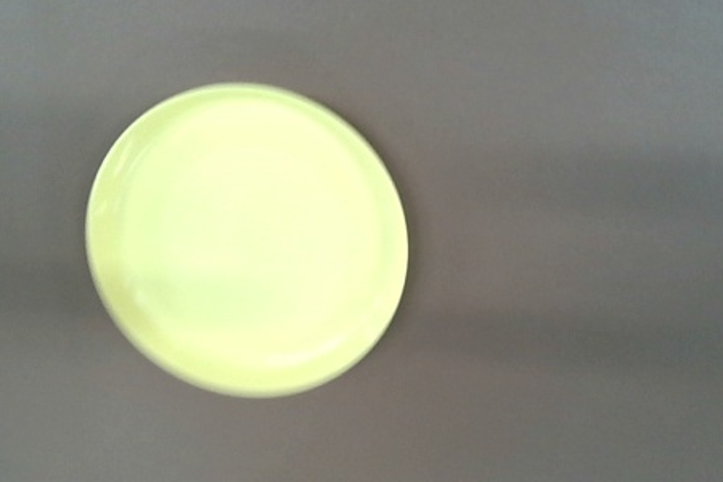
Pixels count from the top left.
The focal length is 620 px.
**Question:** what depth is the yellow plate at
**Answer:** Its depth is about 0.365 metres.

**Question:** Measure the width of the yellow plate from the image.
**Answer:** Somewhere near 0.186 metres.

